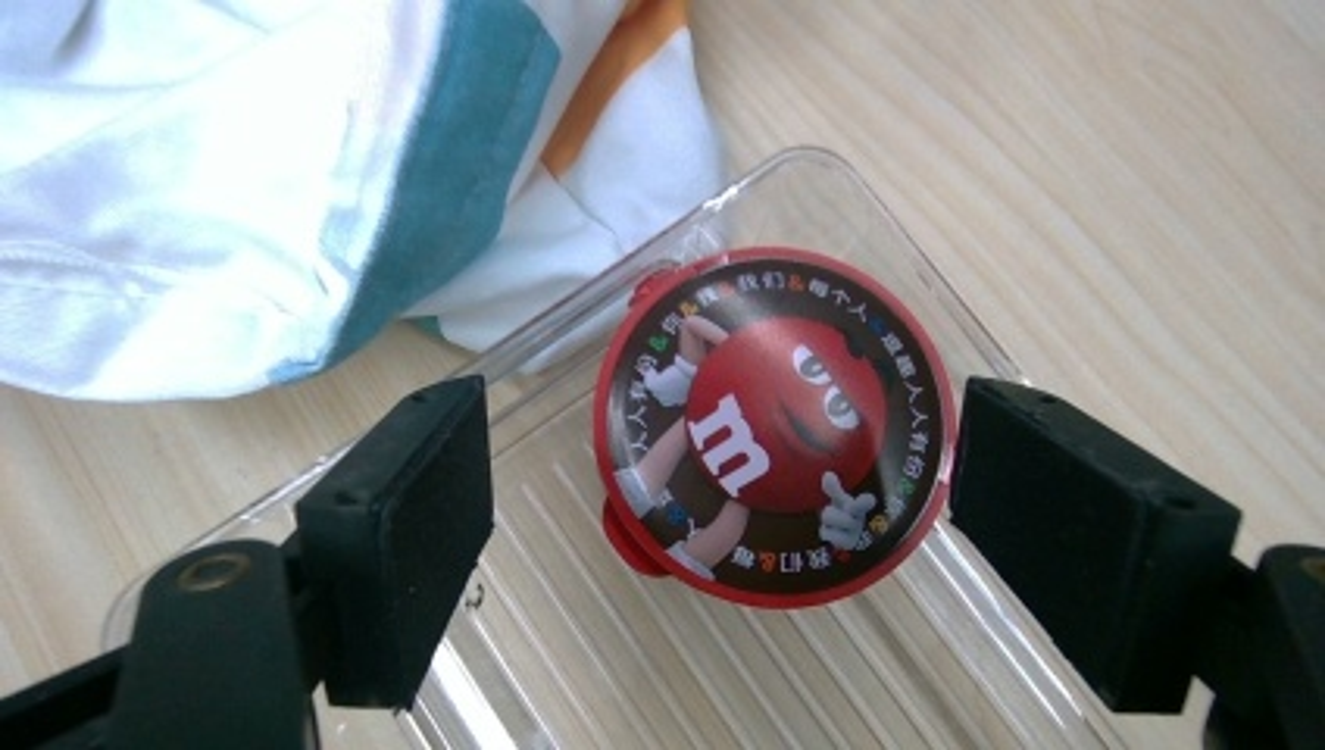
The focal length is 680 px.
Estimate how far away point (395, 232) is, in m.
0.136
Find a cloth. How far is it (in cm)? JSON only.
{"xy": [301, 167], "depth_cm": 16.4}
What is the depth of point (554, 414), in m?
0.199
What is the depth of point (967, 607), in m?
0.190
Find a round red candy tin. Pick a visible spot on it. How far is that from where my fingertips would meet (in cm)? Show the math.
Where the fingertips would meet: at (714, 414), depth ≈ 11.2 cm
Round red candy tin: at (776, 420), depth ≈ 11.6 cm
Forward = object depth - fingertip depth = 11.6 - 11.2 = 0.4 cm
Right of the fingertips ≈ 1.1 cm
Down from the fingertips ≈ 0.1 cm
Straight-line distance = sqrt(forward^2 + right^2 + down^2) = sqrt(0.4^2 + 1.1^2 + 0.1^2) = 1.2 cm
